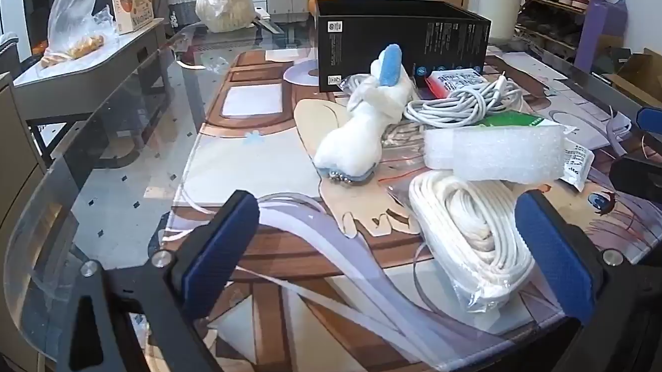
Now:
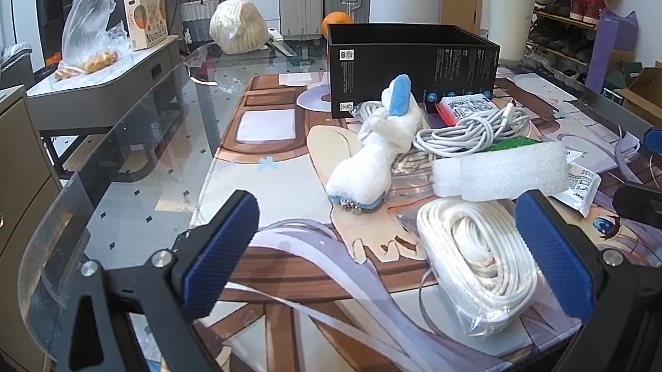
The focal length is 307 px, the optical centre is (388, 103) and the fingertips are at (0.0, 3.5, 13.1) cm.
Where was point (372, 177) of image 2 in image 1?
[362, 147]
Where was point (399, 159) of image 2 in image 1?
[389, 131]
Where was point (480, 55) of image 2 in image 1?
[471, 29]
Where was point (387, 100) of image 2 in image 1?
[377, 70]
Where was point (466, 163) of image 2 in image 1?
[459, 139]
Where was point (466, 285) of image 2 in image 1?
[463, 259]
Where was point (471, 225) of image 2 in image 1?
[466, 197]
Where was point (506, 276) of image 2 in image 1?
[504, 248]
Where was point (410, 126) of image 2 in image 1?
[400, 97]
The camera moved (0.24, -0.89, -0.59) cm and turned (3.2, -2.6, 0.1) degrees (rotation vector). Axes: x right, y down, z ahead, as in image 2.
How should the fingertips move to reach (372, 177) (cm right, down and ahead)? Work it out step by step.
Same point in image 1: (362, 147)
Lens distortion: too large to triangulate
Estimated depth ≈ 17.9 cm
Right of the camera = (x - centre x) · depth / focal length = (372 - 388) · 17.9 / 307 = -0.9 cm
Down from the camera = (y - centre y) · depth / focal length = (177 - 103) · 17.9 / 307 = 4.3 cm
Offset = (right, down, depth) - fingertips = (-0.9, 4.3, 17.9) - (0.0, 3.5, 13.1) = (-0.9, 0.8, 4.8) cm
Is that point where the fingertips would close? no
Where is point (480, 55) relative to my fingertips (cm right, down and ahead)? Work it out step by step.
Same point in image 1: (471, 29)
Lens distortion: small
Without the rotation = (471, 29) rotated by (-3.2, 2.6, -0.1) degrees = (485, 46)
Shift in y = 46 - 55 = -9 px, too small to triangulate
Estimated depth ≈ 30.4 cm
Right of the camera ≈ 9.5 cm
Down from the camera ≈ -4.9 cm
Offset = (right, down, depth) - fingertips = (9.5, -4.9, 30.4) - (0.0, 3.5, 13.1) = (9.5, -8.4, 17.3) cm
Is that point where the fingertips would close? no
